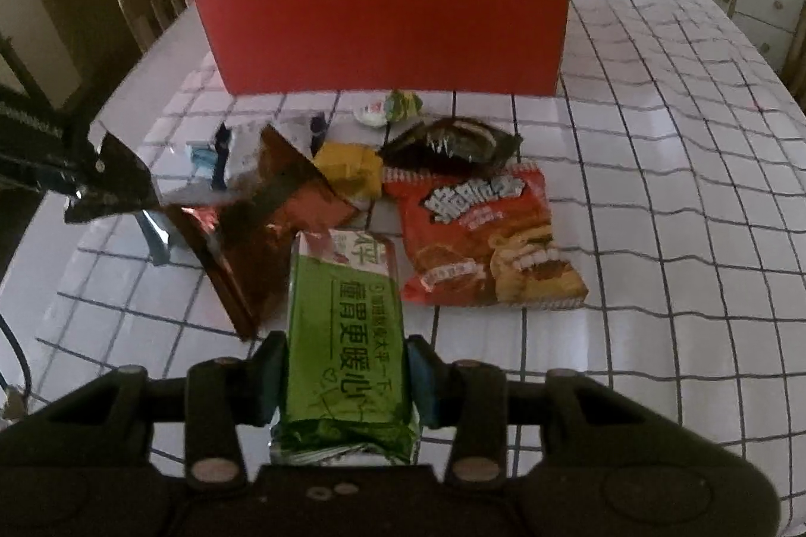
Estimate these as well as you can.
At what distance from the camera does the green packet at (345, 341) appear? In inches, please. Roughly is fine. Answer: From where the picture was taken, the green packet at (345, 341) is about 5 inches away.
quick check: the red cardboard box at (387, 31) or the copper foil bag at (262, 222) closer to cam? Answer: Looking at the red cardboard box at (387, 31) and the copper foil bag at (262, 222), what sits nearer the lens is the copper foil bag.
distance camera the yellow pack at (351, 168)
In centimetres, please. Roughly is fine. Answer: The camera is separated from the yellow pack at (351, 168) by 27 centimetres.
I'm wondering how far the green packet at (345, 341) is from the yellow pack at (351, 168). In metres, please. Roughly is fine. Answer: Measured point to point, the yellow pack at (351, 168) and the green packet at (345, 341) are 0.16 metres apart.
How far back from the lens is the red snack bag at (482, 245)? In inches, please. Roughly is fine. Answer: The estimated depth of the red snack bag at (482, 245) from the camera is 8 inches.
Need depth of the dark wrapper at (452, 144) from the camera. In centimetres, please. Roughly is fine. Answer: The distance from the camera to the dark wrapper at (452, 144) is 25 centimetres.
